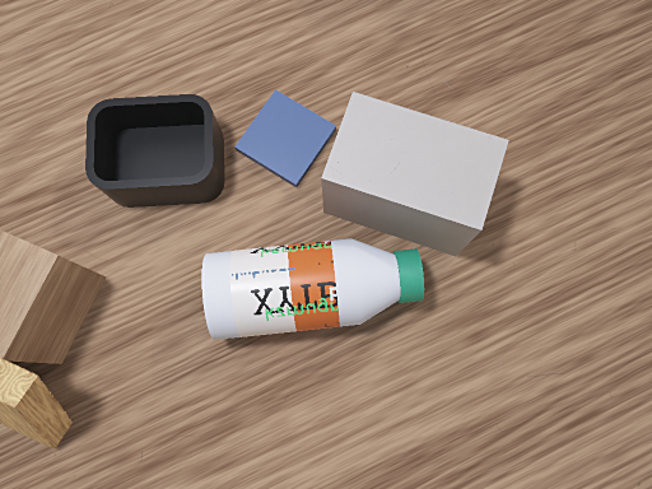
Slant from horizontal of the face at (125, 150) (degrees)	0
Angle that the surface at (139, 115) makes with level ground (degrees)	90
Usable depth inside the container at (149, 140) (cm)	3.3
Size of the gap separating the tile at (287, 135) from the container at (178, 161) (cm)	0.8
